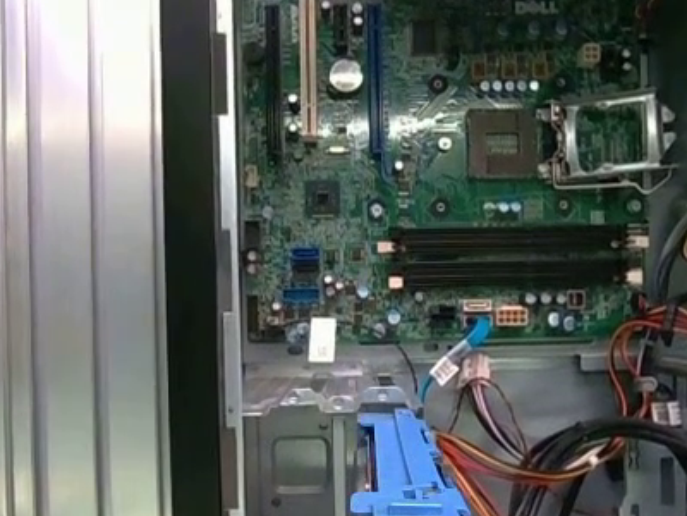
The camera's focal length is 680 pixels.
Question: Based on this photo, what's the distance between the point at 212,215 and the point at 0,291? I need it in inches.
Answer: ~9.7 in

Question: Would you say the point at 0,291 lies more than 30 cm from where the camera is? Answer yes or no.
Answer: Yes

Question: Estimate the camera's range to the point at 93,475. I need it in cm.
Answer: It's roughly 42.7 cm from the lens.

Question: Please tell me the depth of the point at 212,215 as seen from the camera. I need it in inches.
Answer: Approximately 10.3 in.

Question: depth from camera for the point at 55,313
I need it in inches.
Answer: The point at 55,313 sits about 17.1 in away.

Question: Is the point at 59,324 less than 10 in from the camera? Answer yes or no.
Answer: No

